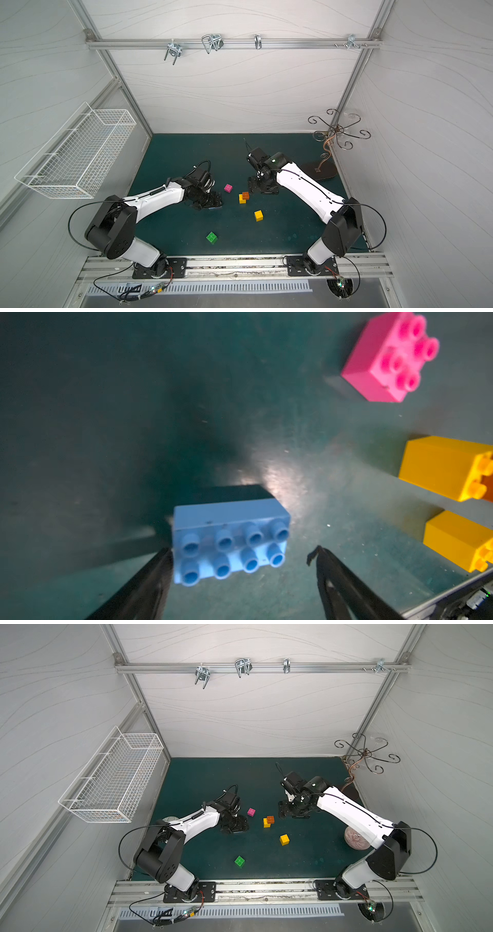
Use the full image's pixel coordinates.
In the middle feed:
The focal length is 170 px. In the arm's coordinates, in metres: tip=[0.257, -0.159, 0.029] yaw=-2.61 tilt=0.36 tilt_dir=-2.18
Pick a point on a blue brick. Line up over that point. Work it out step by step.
Blue brick: at (229, 541)
Spot straight below the gripper: (244, 559)
Error right in the image ≈ -0.008 m
Error up in the image ≈ 0.015 m
Image right, in the arm's axes = (cos(yaw), sin(yaw)) = (cos(-2.61), sin(-2.61)) = (-0.862, -0.507)
Image up, in the arm's axes = (-sin(yaw), cos(yaw)) = (0.507, -0.862)
Move = error right × image right + error up × image up = -0.008 × (-0.862, -0.507) + 0.015 × (0.507, -0.862) = (0.015, -0.009) m
Target = tip + move = (0.257, -0.159) + (0.015, -0.009) = (0.272, -0.168) m
Length of the move = √(0.015² + (-0.009)²) = 0.017 m
Lined up to begin with (within 0.02 m)? 0.017 < 0.02, so yes
